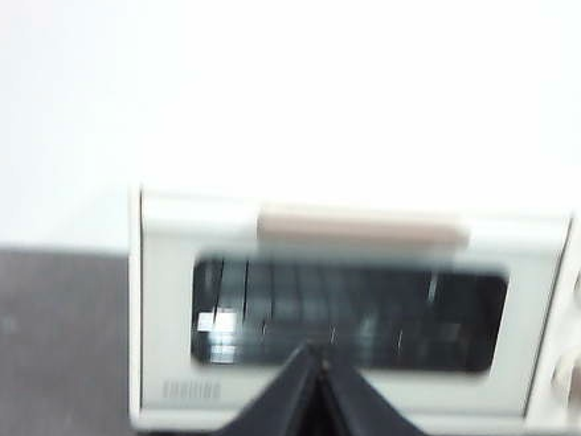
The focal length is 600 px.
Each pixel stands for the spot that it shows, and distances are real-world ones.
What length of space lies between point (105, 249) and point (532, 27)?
612mm

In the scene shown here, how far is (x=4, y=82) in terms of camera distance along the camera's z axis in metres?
0.745

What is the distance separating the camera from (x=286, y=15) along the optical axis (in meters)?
0.730

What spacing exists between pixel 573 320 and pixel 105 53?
0.595 metres

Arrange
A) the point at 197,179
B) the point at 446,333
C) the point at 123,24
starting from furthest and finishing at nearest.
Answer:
the point at 123,24 → the point at 446,333 → the point at 197,179

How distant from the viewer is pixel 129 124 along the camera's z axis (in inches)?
30.18

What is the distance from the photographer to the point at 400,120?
0.771 meters

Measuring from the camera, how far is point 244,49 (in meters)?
0.742

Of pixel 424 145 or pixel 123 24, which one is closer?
pixel 123 24

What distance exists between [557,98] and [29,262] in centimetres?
69.2

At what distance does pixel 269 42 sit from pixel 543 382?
1.637ft

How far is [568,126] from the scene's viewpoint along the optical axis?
774 mm

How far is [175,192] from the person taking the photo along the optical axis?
0.380 meters

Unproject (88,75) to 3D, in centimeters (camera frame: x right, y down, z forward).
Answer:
(-24.4, -17.1, 74.7)

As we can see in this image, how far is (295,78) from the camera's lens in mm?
753

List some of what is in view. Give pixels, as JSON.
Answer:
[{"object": "oven", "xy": [373, 312]}]

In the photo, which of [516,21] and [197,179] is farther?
[516,21]

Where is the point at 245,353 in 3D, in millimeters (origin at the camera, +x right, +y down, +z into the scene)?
(-32, 96, 423)
